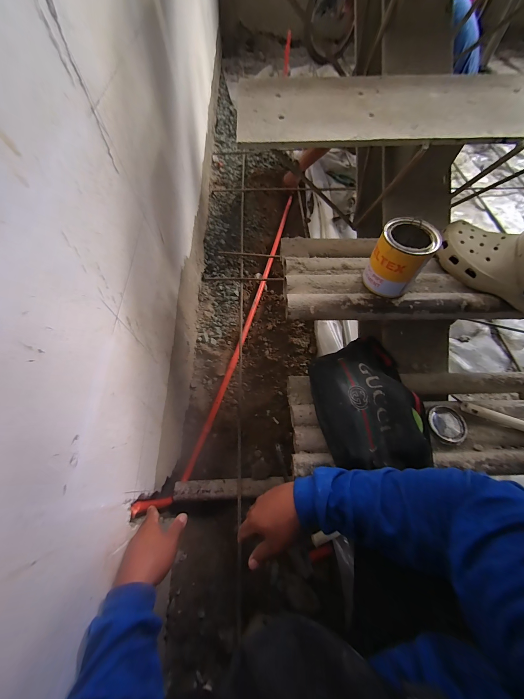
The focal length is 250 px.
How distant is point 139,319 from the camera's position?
1.653ft

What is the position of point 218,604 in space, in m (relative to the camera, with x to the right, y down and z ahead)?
(-0.094, 0.553, 0.548)

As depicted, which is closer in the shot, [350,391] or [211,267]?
[350,391]

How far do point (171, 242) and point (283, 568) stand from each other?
87.3cm

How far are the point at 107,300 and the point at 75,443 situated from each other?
21.2 centimetres

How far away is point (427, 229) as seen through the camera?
15.54 inches

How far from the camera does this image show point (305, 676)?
7.97 inches

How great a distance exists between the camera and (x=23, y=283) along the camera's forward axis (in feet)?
0.846

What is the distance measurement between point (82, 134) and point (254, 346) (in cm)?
70.6

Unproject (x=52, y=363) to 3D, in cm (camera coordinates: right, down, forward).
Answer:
(-23.9, 1.6, 28.9)

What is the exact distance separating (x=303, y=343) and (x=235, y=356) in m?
0.243

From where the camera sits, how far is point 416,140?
0.425 m

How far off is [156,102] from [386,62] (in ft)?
1.797

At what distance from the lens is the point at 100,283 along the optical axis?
15.02 inches

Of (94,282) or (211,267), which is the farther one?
(211,267)

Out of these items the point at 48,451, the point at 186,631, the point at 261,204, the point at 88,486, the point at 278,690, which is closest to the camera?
the point at 278,690

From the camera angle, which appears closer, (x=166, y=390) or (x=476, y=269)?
(x=476, y=269)

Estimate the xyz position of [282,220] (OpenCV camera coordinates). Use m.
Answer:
(0.106, -0.654, 1.284)

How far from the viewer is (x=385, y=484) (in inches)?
13.13

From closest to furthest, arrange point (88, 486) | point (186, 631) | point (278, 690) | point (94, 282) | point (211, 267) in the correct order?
point (278, 690), point (88, 486), point (94, 282), point (186, 631), point (211, 267)

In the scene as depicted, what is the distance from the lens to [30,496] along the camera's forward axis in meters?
0.253

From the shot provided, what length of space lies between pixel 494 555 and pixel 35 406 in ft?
1.503

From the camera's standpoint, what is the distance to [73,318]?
33.0cm
